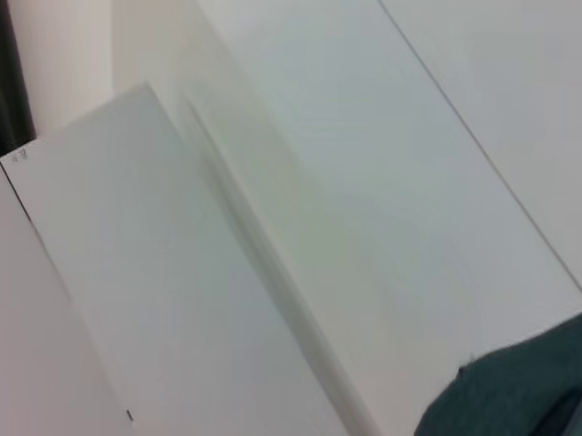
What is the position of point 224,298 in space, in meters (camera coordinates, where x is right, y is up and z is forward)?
(-0.134, -0.164, 1.417)

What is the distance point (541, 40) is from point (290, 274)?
80.1 centimetres

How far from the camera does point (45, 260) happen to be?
1.46 meters

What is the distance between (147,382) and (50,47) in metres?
1.44

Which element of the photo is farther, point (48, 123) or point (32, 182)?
point (48, 123)

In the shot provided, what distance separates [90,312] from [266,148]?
0.53 metres

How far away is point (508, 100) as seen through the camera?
0.66 metres

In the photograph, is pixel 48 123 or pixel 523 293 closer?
pixel 523 293

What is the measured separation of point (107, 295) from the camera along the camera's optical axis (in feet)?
4.70

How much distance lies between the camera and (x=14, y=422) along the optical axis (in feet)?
4.46

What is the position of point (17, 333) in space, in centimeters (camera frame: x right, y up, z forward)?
(-54.2, -22.9, 141.2)

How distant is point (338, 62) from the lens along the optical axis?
0.88 m

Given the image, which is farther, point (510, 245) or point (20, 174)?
point (20, 174)

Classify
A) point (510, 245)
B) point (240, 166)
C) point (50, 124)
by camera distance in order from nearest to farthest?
point (510, 245), point (240, 166), point (50, 124)

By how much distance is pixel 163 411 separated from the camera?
53.52 inches

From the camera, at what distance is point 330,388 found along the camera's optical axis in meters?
1.37

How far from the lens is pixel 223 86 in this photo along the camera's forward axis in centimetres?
123.5

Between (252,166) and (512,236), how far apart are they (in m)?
0.62

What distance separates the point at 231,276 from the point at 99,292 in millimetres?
270

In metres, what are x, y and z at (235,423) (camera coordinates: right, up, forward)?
(-0.106, -0.394, 1.345)

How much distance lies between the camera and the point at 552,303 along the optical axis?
2.367 feet

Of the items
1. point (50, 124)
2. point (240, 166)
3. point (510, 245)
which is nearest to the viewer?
point (510, 245)

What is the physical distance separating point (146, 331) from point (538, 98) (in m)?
0.99
